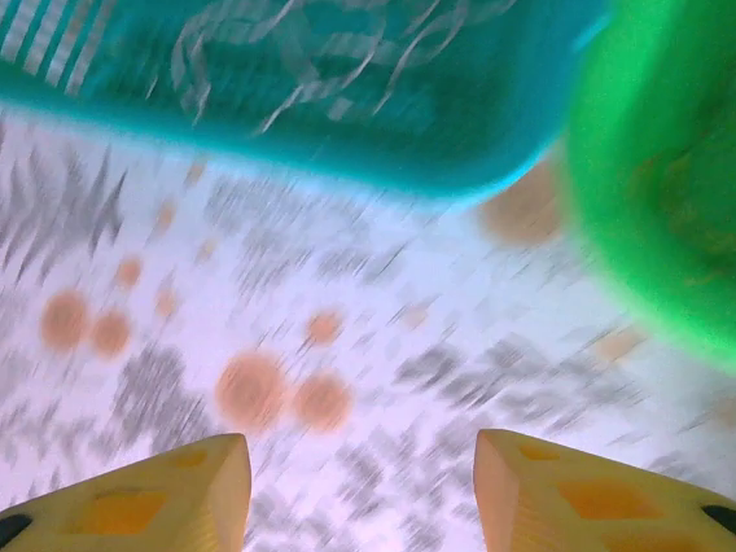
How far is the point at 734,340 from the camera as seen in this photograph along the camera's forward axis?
0.145 meters

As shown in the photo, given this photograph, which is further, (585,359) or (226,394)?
(226,394)

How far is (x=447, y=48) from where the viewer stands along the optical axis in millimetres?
270

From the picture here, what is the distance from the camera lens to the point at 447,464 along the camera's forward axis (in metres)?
0.235

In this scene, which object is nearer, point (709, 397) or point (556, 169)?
point (709, 397)

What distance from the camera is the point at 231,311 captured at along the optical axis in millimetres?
286

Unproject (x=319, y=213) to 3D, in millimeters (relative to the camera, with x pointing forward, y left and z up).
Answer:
(281, 27, 35)

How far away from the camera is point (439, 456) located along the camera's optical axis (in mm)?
237

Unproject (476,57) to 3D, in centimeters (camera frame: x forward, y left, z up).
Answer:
(26.4, -5.7, 11.5)

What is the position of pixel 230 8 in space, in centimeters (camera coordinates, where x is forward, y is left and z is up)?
(32.7, 9.2, 17.8)

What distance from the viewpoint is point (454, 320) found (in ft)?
0.811

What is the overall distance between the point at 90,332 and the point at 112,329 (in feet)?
0.058

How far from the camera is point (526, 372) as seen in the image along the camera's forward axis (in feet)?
0.762

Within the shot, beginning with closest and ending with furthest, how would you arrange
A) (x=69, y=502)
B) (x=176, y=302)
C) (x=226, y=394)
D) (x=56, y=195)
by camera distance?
(x=69, y=502), (x=226, y=394), (x=176, y=302), (x=56, y=195)

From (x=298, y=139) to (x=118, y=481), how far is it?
0.125 meters

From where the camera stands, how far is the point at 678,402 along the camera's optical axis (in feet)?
0.696

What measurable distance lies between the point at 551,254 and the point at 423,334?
72 millimetres

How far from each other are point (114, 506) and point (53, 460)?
291mm

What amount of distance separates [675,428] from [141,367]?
0.275m

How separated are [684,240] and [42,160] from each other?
40.7 cm

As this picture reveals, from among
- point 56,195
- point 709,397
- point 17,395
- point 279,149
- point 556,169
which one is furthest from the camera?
point 56,195

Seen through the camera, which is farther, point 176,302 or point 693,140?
point 176,302

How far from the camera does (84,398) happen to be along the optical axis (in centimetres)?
30.5
